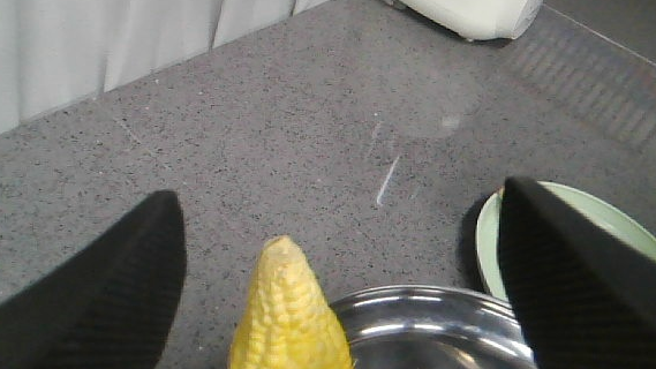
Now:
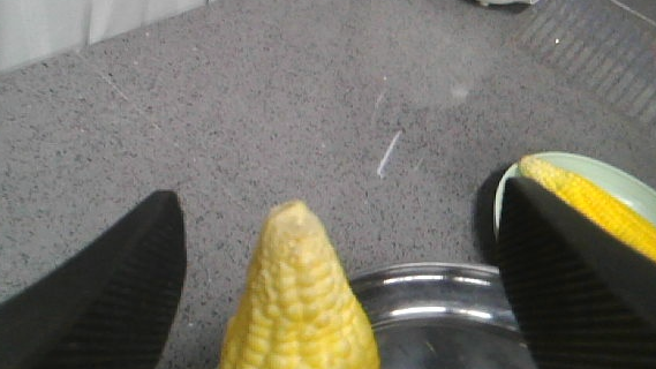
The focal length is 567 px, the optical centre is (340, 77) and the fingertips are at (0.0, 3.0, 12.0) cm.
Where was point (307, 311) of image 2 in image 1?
[292, 320]
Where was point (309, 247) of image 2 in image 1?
[293, 271]
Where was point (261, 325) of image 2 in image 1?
[258, 332]
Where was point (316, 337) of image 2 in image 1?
[300, 340]
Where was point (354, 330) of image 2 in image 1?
[329, 335]
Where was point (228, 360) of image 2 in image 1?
[234, 361]
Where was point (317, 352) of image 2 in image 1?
[301, 352]
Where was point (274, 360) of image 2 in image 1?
[269, 358]
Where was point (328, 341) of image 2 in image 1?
[309, 344]
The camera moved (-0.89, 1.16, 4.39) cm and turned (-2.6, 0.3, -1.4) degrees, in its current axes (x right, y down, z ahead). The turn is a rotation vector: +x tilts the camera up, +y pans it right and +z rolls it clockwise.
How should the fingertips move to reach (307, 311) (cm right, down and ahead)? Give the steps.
Same point in image 1: (292, 320)
Lens distortion: small
Without the rotation = (292, 320) rotated by (2.6, -0.3, 1.4) degrees = (284, 289)
Disparity in x = 284 − 307 = -23 px
Pixels from centre = 284 − 340 = -56 px
Depth = (focal length × move right − pixels from centre × move ahead) ÷ disparity = (567 × (-0.89) − (-56) × 4.39) ÷ (-23) = (-504.63 − (-245.84)) ÷ (-23) = -258.79 ÷ (-23) = 11.3 cm
Right of the camera = (x − centre x) × depth ÷ focal length = (307 − 340) × 11.3 ÷ 567 = -0.7 cm
Down from the camera = (y − centre y) × depth ÷ focal length = (311 − 77) × 11.3 ÷ 567 = 4.7 cm
Offset = (right, down, depth) − fingertips = (-0.7, 4.7, 11.3) − (0.0, 3.0, 12.0) = (-0.7, 1.7, -0.7) cm
Between the fingers? maybe
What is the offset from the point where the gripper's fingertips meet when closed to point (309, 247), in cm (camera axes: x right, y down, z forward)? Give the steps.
Same point in image 1: (293, 271)
Lens distortion: small
Without the rotation = (293, 271) rotated by (2.6, -0.3, 1.4) degrees = (286, 242)
Disparity in x = 286 − 309 = -23 px
Pixels from centre = 286 − 340 = -54 px
Depth = (focal length × move right − pixels from centre × move ahead) ÷ disparity = (567 × (-0.89) − (-54) × 4.39) ÷ (-23) = (-504.63 − (-237.06)) ÷ (-23) = -267.57 ÷ (-23) = 11.6 cm
Right of the camera = (x − centre x) × depth ÷ focal length = (309 − 340) × 11.6 ÷ 567 = -0.6 cm
Down from the camera = (y − centre y) × depth ÷ focal length = (247 − 77) × 11.6 ÷ 567 = 3.5 cm
Offset = (right, down, depth) − fingertips = (-0.6, 3.5, 11.6) − (0.0, 3.0, 12.0) = (-0.6, 0.5, -0.4) cm
Between the fingers? yes
